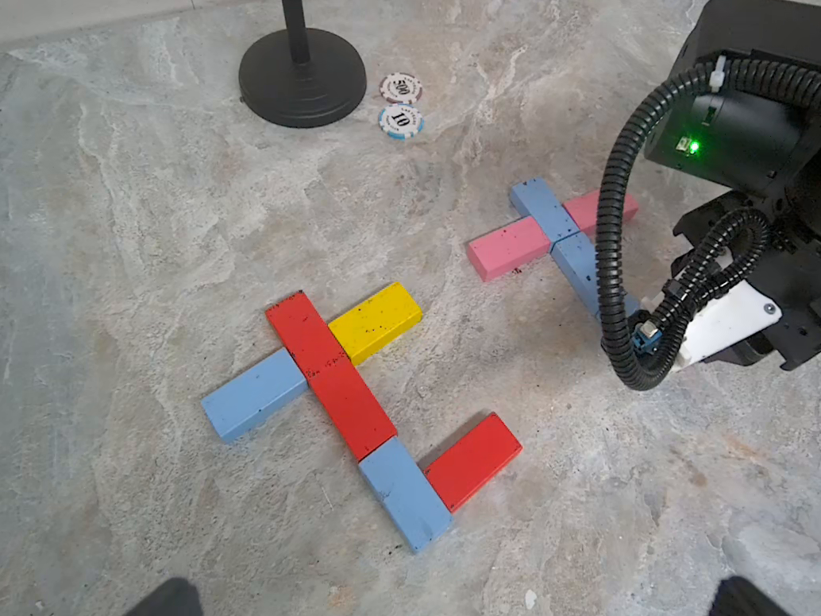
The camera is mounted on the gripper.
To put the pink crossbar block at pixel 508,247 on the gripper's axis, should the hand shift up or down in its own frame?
down
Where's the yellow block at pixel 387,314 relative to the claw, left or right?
left
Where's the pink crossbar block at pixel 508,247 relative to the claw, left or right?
right
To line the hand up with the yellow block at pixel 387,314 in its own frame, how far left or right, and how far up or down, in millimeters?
50 to the left; 96 down
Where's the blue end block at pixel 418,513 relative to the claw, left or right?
left
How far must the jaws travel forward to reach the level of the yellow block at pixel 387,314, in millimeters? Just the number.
266
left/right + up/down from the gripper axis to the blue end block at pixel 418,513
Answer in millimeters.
23 to the left; 164 down
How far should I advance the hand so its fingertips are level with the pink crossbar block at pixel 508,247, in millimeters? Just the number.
321
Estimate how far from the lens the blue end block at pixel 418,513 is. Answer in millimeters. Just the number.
315
